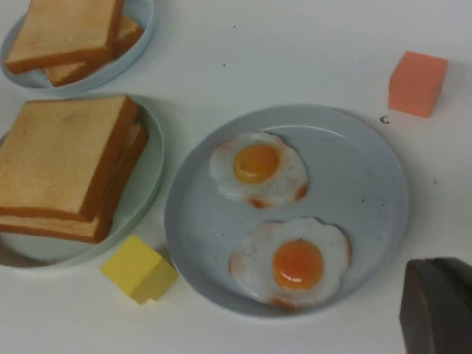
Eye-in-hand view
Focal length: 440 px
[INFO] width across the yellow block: 0.047 m.
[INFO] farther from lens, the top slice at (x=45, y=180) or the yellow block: The top slice.
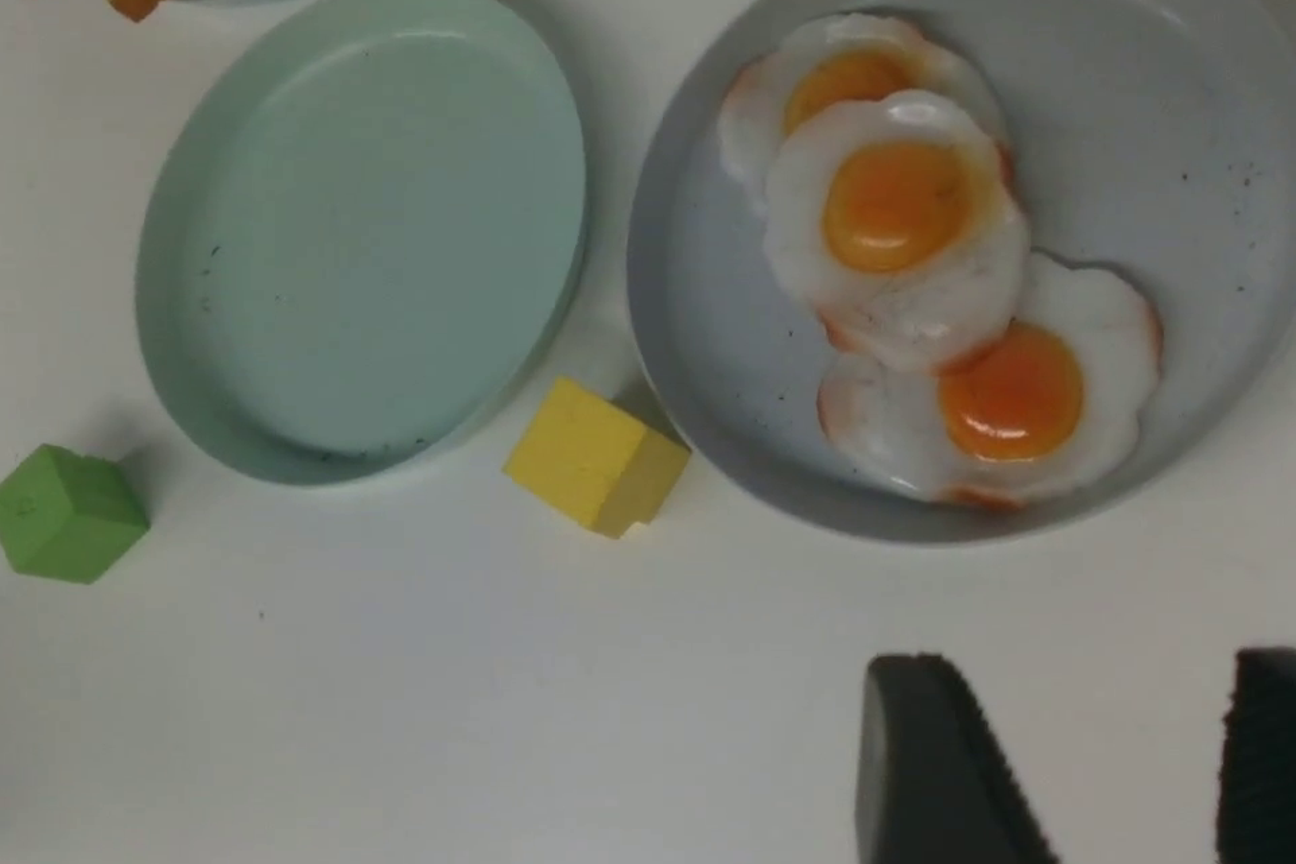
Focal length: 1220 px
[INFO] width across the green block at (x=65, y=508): 0.052 m.
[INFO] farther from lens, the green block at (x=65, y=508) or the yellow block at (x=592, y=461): The green block.
